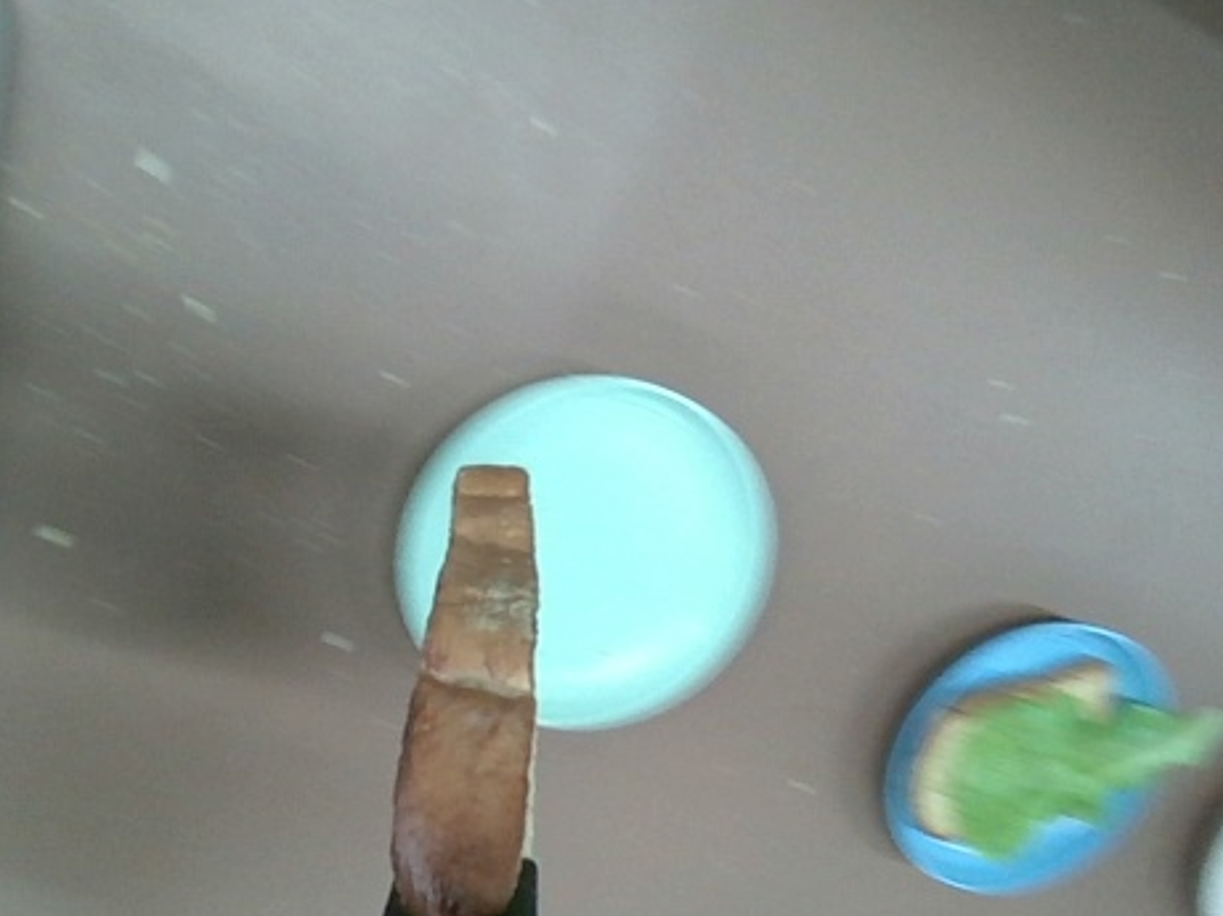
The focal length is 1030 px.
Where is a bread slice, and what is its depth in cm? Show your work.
Location: (462, 771)
Edges: (413, 705), (535, 713)
Size in the image = √((535 − 413)² + (713 − 705)²) = 122 px
True size ≈ 1.7 cm
Distance from the camera = focal length × true size / size in the image = 1030 × 1.7 / 122 = 14.4 cm
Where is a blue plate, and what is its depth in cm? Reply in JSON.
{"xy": [1025, 651], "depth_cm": 63.5}
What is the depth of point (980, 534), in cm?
61.5
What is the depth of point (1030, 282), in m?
0.567
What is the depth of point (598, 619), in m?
0.576
